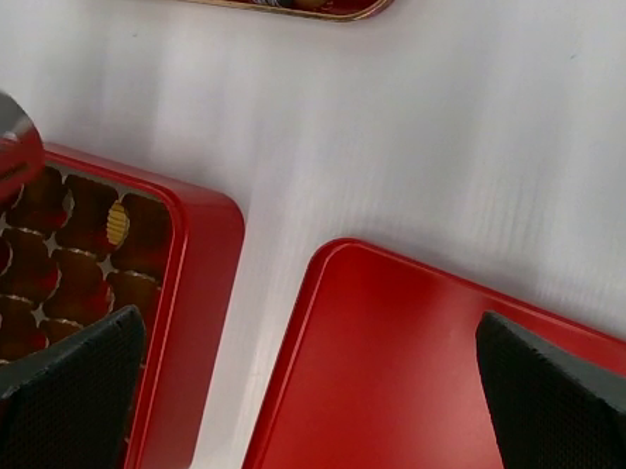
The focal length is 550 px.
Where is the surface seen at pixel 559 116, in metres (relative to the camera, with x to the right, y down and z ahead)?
(0.111, -0.053, 0.248)

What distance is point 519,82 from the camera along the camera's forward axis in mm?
255

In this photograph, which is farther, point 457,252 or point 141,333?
point 457,252

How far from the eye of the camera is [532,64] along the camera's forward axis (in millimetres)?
253

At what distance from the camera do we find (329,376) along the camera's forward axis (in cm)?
29.3

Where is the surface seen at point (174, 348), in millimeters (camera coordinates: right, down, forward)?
(-72, 59, 283)

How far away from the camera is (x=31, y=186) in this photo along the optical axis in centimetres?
32.4

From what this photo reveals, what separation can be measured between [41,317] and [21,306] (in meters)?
0.023

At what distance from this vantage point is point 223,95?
1.055 feet

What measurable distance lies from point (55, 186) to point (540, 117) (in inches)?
10.20

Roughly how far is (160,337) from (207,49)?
0.168 m

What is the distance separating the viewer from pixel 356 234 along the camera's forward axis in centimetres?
28.9

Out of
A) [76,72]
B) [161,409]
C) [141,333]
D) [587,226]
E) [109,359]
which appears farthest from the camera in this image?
[76,72]

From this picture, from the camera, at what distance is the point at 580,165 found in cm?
24.5

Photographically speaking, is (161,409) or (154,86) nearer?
(161,409)

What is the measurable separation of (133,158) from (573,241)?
0.258m

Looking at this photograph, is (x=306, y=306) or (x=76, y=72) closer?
(x=306, y=306)

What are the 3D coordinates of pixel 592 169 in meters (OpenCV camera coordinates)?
(0.124, -0.029, 0.242)

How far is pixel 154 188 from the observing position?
10.83 inches

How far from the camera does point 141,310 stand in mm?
287

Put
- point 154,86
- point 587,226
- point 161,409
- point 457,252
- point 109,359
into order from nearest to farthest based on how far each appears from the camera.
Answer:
point 109,359 < point 587,226 < point 457,252 < point 161,409 < point 154,86

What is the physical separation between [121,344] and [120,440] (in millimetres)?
23

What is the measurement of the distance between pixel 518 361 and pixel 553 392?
18 millimetres
